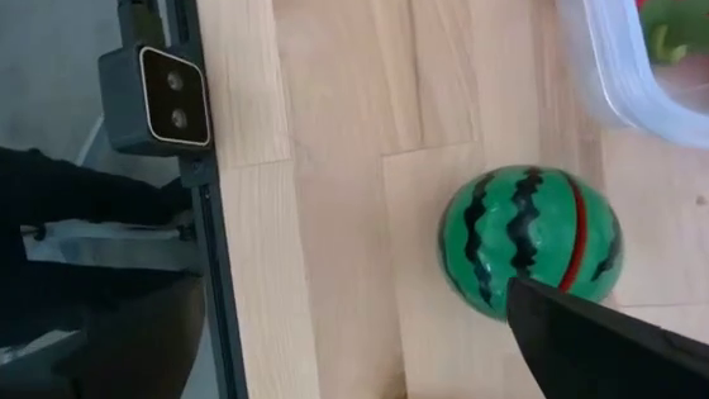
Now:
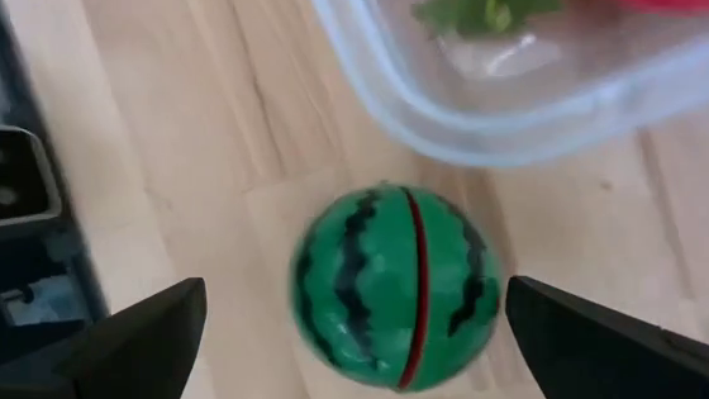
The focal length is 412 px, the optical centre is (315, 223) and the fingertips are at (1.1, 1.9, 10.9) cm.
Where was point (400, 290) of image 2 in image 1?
[562, 240]
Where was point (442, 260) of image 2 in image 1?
[591, 226]
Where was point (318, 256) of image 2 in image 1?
[491, 206]
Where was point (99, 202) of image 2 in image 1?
[241, 143]
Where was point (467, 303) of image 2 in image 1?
[609, 258]
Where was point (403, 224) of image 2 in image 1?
[566, 193]
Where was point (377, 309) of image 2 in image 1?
[542, 250]
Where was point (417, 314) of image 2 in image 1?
[571, 260]
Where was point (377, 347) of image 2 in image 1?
[535, 278]
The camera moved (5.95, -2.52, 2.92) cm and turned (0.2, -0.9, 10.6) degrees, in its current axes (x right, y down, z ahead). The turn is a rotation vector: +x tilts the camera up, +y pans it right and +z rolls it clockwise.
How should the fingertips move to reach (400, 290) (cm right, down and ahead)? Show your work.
Match in image 1: (562, 240)
Lens distortion: small
With the camera's turn undone = (562, 240) rotated by (-0.2, 0.9, -10.6) degrees = (570, 195)
Disparity in x = 570 - 400 = 170 px
Pixels from centre = 570 - 315 = 255 px
Depth = (focal length * move right - pixels from centre * move ahead) / disparity = (412 * 5.95 - 255 * 2.92) / 170 = (2451.4 - 744.6) / 170 = 1706.8 / 170 = 10.0 cm
Right of the camera = (x - centre x) * depth / focal length = (400 - 315) * 10.0 / 412 = 2.1 cm
Down from the camera = (y - centre y) * depth / focal length = (290 - 223) * 10.0 / 412 = 1.6 cm
From the fingertips = (right, down, depth) - fingertips = (2.1, 1.6, 10.0) - (1.1, 1.9, 10.9) = (1.0, -0.3, -0.9) cm
Would the fingertips close on that exact spot? yes
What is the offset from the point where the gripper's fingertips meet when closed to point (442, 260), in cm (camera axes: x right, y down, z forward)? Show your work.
Match in image 1: (591, 226)
Lens distortion: small
With the camera's turn undone = (591, 226) rotated by (-0.2, 0.9, -10.6) degrees = (596, 176)
Disparity in x = 596 - 442 = 154 px
Pixels from centre = 596 - 315 = 281 px
Depth = (focal length * move right - pixels from centre * move ahead) / disparity = (412 * 5.95 - 281 * 2.92) / 154 = (2451.4 - 820.52) / 154 = 1630.88 / 154 = 10.6 cm
Right of the camera = (x - centre x) * depth / focal length = (442 - 315) * 10.6 / 412 = 3.3 cm
Down from the camera = (y - centre y) * depth / focal length = (260 - 223) * 10.6 / 412 = 1.0 cm
From the fingertips = (right, down, depth) - fingertips = (3.3, 1.0, 10.6) - (1.1, 1.9, 10.9) = (2.2, -0.9, -0.3) cm
Would the fingertips close on that exact spot? maybe
